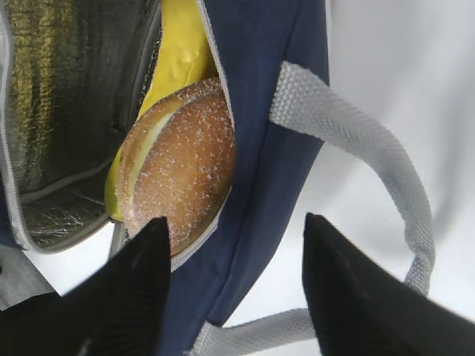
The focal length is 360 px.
(1) my fingertips and the bread @ (182, 167), less than 10 cm apart?
Solution: Yes
